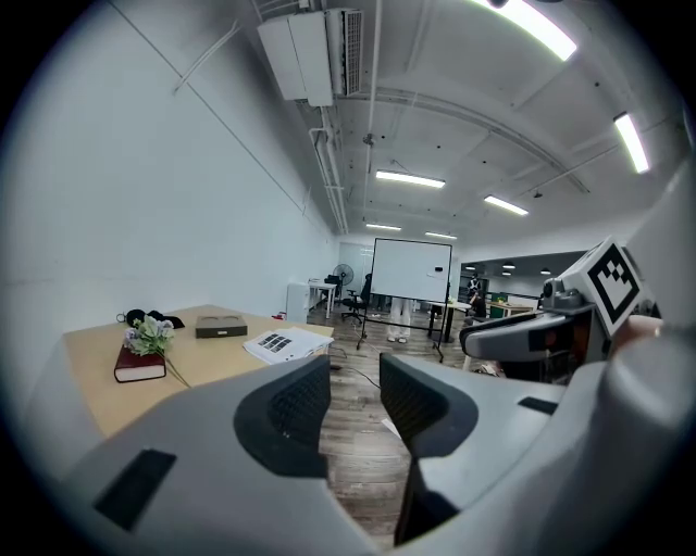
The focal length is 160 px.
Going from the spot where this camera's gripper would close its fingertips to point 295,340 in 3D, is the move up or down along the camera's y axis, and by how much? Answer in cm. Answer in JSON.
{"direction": "down", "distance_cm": 23.7}

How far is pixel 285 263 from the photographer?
8.110ft

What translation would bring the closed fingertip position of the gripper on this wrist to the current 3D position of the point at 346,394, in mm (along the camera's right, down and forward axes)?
(-65, 1045, 1212)

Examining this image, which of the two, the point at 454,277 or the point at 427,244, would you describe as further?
the point at 454,277

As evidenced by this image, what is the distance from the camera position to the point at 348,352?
7.282ft

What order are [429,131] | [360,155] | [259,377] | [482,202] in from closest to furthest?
[259,377]
[429,131]
[360,155]
[482,202]

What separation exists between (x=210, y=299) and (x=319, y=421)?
1.480m

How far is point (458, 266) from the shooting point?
5161 millimetres

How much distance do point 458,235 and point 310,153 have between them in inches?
215.15

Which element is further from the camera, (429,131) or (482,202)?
(482,202)

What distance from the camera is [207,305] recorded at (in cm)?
99.5

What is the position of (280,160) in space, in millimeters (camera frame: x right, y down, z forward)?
(-939, -1512, 1761)

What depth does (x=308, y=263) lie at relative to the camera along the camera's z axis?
3673mm

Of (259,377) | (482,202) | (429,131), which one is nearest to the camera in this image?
(259,377)

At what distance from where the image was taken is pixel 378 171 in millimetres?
2427

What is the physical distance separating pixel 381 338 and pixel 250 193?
2920 millimetres

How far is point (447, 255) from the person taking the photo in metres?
2.317

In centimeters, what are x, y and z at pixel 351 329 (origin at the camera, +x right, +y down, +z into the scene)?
(-1.5, 108.8, 324.5)

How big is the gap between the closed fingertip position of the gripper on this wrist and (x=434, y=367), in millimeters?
54

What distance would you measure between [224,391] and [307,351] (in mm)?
647

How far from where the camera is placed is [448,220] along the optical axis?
542.1 cm

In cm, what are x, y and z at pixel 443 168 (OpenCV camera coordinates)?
(202.4, -241.4, 300.3)

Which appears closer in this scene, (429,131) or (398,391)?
(398,391)

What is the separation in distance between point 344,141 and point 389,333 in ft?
12.543

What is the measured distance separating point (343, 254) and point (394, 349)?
393.5cm

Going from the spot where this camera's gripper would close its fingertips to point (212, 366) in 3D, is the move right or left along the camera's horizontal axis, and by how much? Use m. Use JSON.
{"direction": "left", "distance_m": 0.468}

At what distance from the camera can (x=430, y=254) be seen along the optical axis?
2.390m
